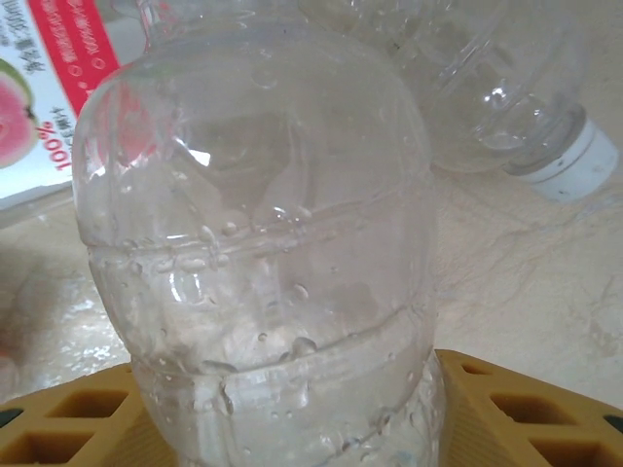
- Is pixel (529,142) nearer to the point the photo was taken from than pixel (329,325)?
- nope
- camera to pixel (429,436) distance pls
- The image puts pixel (429,436) at a depth of 0.070 m.
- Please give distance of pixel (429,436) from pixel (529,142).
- Between pixel (429,436) and pixel (529,142), the distance is 0.110 m.
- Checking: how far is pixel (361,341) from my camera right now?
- Pixel (361,341) has a depth from the camera of 0.063 m.
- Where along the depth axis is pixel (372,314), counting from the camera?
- The image puts pixel (372,314) at a depth of 0.065 m.
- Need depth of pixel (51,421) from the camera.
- Along the camera's viewing axis, pixel (51,421) is 0.061 m out.
